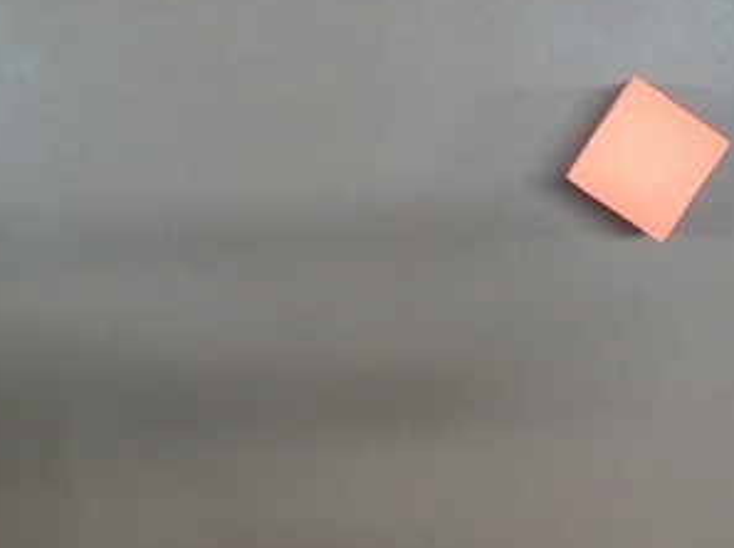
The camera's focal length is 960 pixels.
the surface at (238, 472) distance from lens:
60.7 cm.
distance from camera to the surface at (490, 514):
57.8 cm.
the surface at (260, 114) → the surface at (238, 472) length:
21.9 cm.
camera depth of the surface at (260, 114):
57.0 cm.
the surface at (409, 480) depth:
58.5 cm.
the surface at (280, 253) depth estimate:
58.0 cm.
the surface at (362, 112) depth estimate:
55.7 cm.
